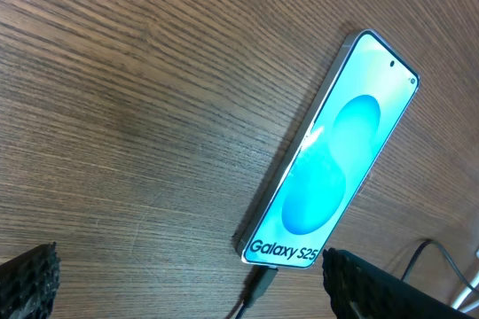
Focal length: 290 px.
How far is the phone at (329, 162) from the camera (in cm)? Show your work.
Actual span ≈ 14.5 cm
Opposite edges: (275, 265), (390, 48)
Span in pixels = √((390 − 275)² + (265 − 48)²) = 246 px
Depth = focal length × actual span ÷ span in pixels = 290 × 14.5 ÷ 246 = 17.1 cm
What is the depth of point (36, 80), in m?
0.100
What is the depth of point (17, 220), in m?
0.115
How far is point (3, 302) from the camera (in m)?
0.070
